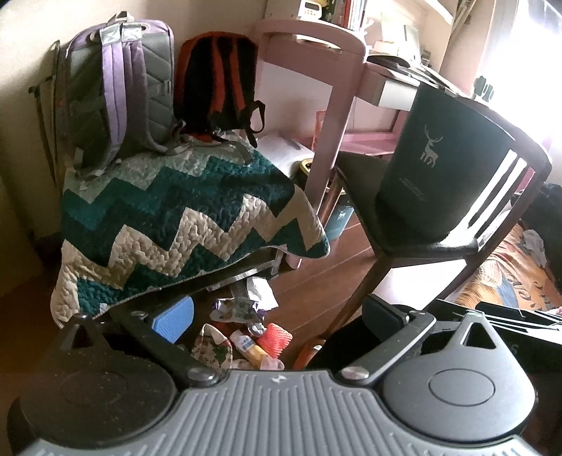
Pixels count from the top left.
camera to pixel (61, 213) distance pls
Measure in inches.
19
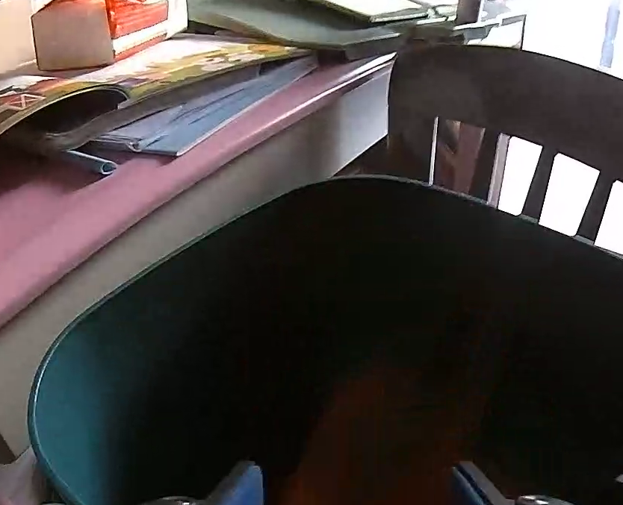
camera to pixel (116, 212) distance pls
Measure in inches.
11
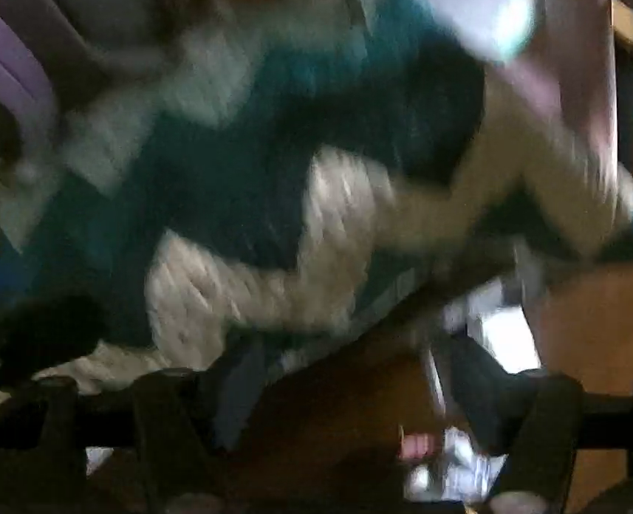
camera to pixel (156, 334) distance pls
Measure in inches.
18
